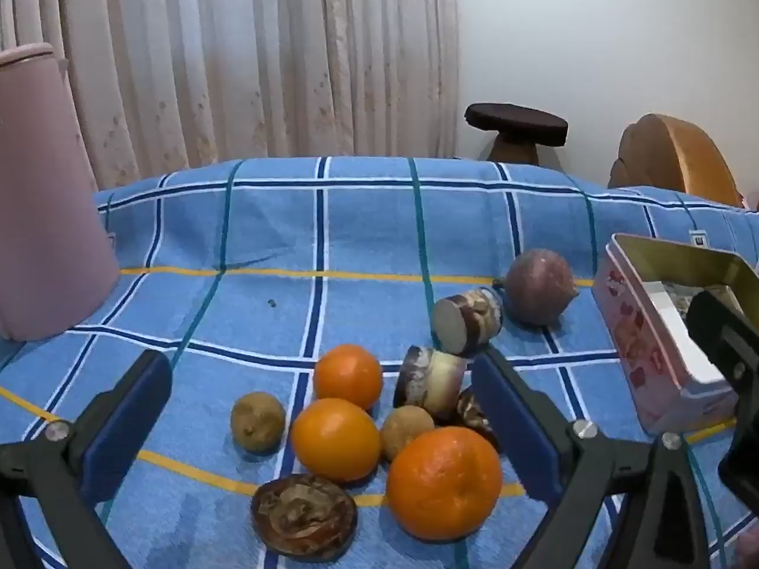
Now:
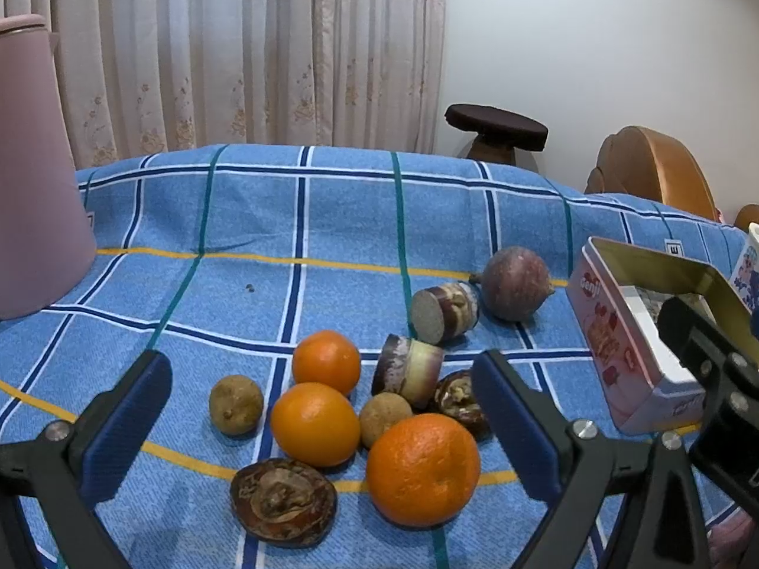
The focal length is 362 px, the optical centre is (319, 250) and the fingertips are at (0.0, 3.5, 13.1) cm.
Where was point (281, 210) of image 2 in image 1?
[300, 223]
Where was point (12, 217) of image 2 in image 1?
[31, 241]
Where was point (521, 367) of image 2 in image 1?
[545, 373]
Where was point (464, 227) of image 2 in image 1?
[486, 231]
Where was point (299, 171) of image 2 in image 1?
[317, 183]
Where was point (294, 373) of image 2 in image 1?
[315, 388]
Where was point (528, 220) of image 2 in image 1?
[550, 220]
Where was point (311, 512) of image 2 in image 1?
[330, 527]
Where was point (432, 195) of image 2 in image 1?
[451, 200]
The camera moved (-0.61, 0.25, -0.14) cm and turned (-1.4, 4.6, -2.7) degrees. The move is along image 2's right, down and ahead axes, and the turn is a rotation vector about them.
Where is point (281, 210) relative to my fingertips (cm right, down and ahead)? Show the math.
In image 1: (300, 223)
Lens distortion: small
With the camera's turn undone = (300, 223) rotated by (1.4, -4.6, 2.7) degrees = (272, 212)
Shift in x = 272 - 281 = -9 px, too small to triangulate
Depth by eye ~ 28.4 cm
Right of the camera = (x - centre x) * depth / focal length = (281 - 319) * 28.4 / 362 = -3.0 cm
Down from the camera = (y - centre y) * depth / focal length = (210 - 250) * 28.4 / 362 = -3.1 cm
From the fingertips = (right, down, depth) - fingertips = (-3.0, -3.1, 28.4) - (0.0, 3.5, 13.1) = (-3.0, -6.6, 15.3) cm
Would closing now pinch that exact spot? no
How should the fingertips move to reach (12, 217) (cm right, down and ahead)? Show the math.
In image 1: (31, 241)
Lens distortion: too large to triangulate
Depth by eye ~ 18.4 cm
Right of the camera ~ -21.5 cm
Down from the camera ~ -2.3 cm
From the fingertips = (right, down, depth) - fingertips = (-21.5, -2.3, 18.4) - (0.0, 3.5, 13.1) = (-21.5, -5.8, 5.3) cm
Would closing now pinch that exact spot? no
